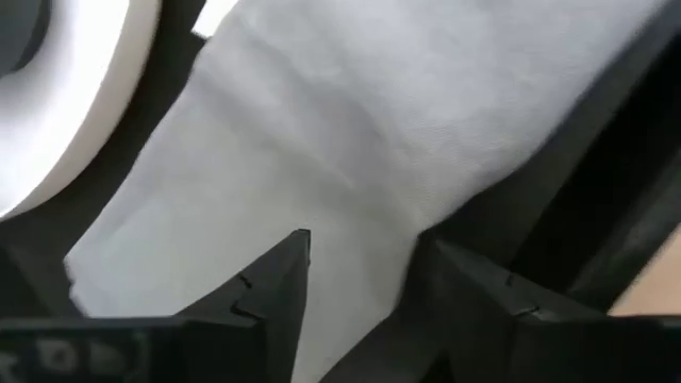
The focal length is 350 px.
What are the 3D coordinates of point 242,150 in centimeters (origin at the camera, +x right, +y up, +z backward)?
(-4.0, 1.8, -14.6)

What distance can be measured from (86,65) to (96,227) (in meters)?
0.086

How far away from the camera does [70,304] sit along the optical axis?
0.179 meters

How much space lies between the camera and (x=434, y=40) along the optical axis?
119mm

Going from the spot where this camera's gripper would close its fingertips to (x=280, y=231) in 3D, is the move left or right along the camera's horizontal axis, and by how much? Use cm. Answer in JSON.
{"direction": "left", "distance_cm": 3.3}

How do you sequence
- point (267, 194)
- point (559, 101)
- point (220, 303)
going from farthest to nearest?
point (267, 194) > point (559, 101) > point (220, 303)

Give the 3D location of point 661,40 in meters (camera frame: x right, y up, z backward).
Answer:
(0.093, 0.044, -0.099)

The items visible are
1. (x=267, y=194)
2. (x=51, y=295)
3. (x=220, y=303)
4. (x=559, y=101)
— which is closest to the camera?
(x=220, y=303)

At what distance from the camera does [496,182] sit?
112 millimetres

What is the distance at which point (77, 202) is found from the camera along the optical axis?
18.1 cm

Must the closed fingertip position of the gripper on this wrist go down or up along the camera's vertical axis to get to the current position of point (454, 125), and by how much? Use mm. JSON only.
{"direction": "up", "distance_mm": 40}

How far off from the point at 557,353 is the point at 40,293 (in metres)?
0.242

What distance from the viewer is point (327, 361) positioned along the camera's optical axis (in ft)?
0.421

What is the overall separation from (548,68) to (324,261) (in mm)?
99

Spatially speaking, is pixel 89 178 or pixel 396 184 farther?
pixel 89 178

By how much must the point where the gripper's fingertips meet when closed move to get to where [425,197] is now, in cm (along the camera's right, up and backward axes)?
(1.8, 1.7, -0.7)

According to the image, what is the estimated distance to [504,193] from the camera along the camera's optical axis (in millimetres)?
111

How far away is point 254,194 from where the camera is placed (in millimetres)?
143

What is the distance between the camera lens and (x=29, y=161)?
0.621ft

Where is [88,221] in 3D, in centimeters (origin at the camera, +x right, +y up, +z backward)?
(-12.9, -1.5, -17.8)

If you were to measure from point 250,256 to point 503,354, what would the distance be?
0.339 ft

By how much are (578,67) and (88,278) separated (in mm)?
225

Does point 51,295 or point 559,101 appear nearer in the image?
point 559,101

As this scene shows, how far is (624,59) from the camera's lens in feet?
0.333

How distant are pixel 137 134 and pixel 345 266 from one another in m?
0.121

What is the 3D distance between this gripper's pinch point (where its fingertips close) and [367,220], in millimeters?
19

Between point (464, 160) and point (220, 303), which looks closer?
point (220, 303)
